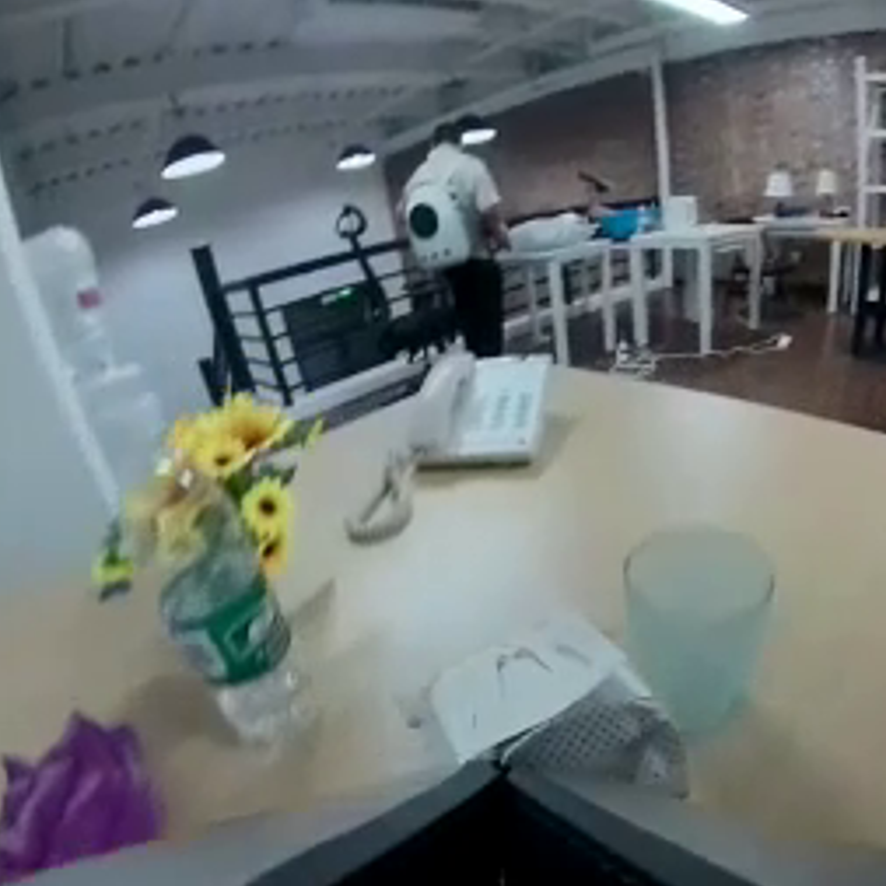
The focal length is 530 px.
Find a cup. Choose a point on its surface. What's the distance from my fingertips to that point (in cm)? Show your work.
Where the fingertips would meet: pixel (525, 763), depth ≈ 11.0 cm
Cup: pixel (698, 586), depth ≈ 26.9 cm
Forward = object depth - fingertip depth = 26.9 - 11.0 = 15.9 cm
Right of the fingertips ≈ 10.3 cm
Down from the fingertips ≈ -1.8 cm
Distance = √(forward² + right² + down²) = √(15.9² + 10.3² + (-1.8)²) = 19.0 cm
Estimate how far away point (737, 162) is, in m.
4.004
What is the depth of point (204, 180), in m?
4.539
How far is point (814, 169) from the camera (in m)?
3.576
